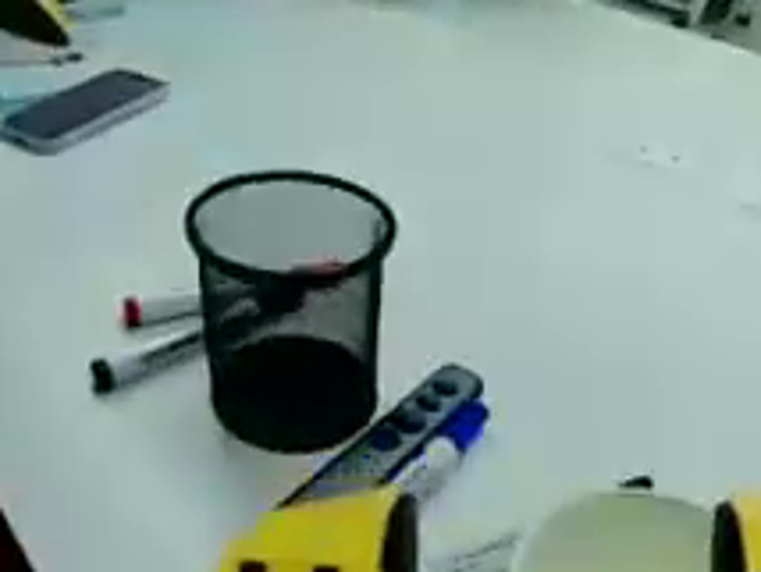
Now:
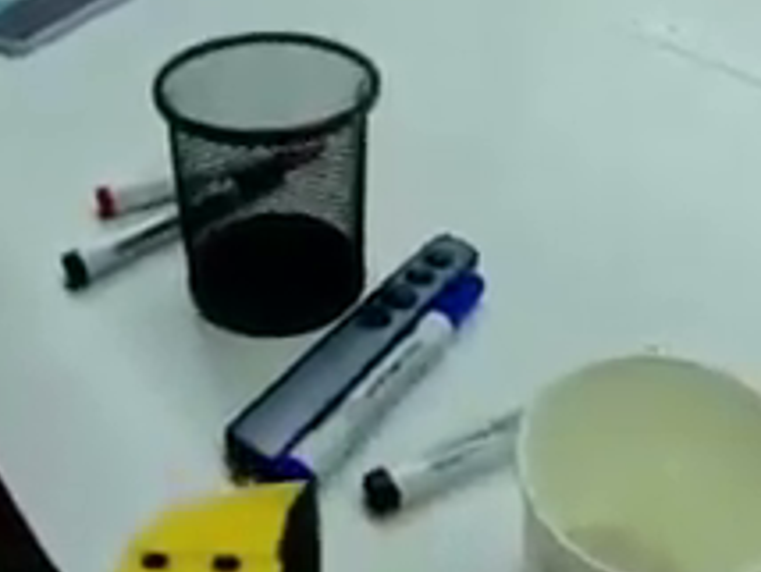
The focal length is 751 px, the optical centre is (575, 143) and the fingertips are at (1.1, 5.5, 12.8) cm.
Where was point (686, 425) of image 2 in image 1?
[671, 555]
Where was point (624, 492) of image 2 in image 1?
out of view
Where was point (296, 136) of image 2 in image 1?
[318, 276]
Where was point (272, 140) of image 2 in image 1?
[295, 277]
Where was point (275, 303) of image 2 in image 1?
[291, 420]
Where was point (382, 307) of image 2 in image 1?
[392, 430]
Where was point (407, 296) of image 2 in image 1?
[416, 421]
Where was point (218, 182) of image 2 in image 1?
[241, 302]
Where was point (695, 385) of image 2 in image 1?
[682, 520]
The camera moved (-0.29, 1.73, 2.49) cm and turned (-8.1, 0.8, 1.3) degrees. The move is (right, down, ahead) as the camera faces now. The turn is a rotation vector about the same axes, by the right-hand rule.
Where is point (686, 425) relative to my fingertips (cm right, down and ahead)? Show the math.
In image 1: (671, 555)
Lens distortion: too large to triangulate
Estimated depth ≈ 20.2 cm
Right of the camera ≈ 3.2 cm
Down from the camera ≈ 8.1 cm
From the fingertips = (right, down, depth) − fingertips = (3.2, 8.1, 20.2) − (1.1, 5.5, 12.8) = (2.1, 2.6, 7.4) cm
Is that point where the fingertips would close? no
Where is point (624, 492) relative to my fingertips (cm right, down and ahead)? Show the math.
In image 1: out of view, so can't triangulate
Estimated depth ≈ 21.5 cm
Right of the camera ≈ 1.5 cm
Down from the camera ≈ 10.8 cm
From the fingertips = (right, down, depth) − fingertips = (1.5, 10.8, 21.5) − (1.1, 5.5, 12.8) = (0.4, 5.3, 8.7) cm
Is that point where the fingertips would close? no
